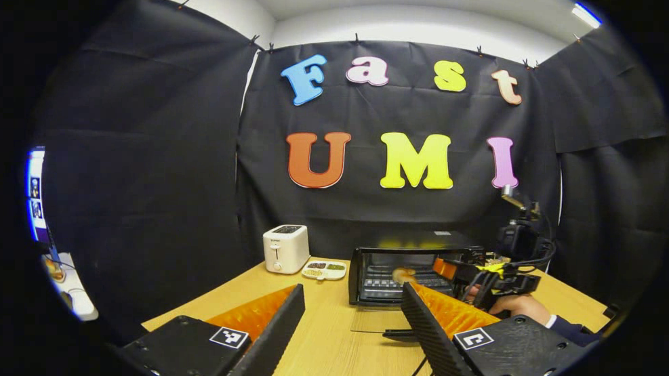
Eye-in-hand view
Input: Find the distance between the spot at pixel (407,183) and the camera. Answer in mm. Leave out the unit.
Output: 891
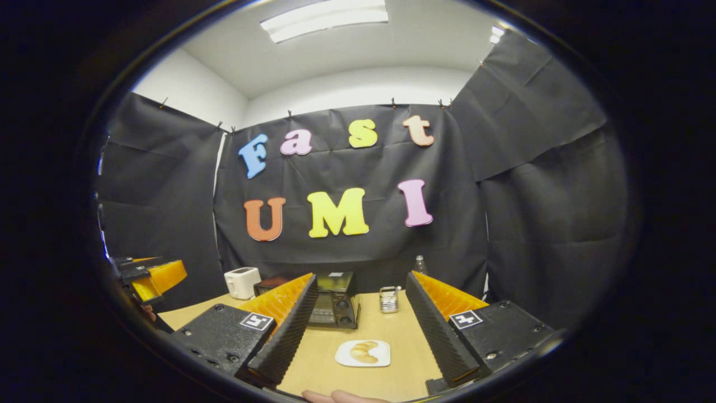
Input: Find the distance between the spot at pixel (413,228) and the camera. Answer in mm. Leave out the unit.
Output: 982
